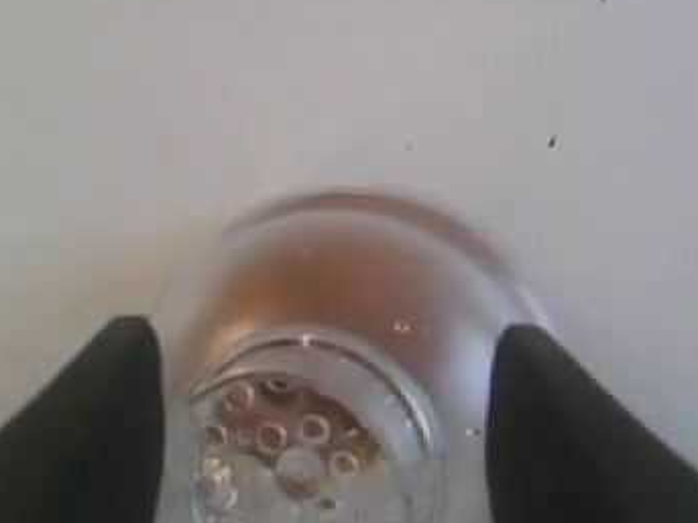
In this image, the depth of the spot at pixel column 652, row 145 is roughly 374 mm.
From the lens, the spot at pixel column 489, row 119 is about 366 mm away.
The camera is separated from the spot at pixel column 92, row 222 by 350 mm.
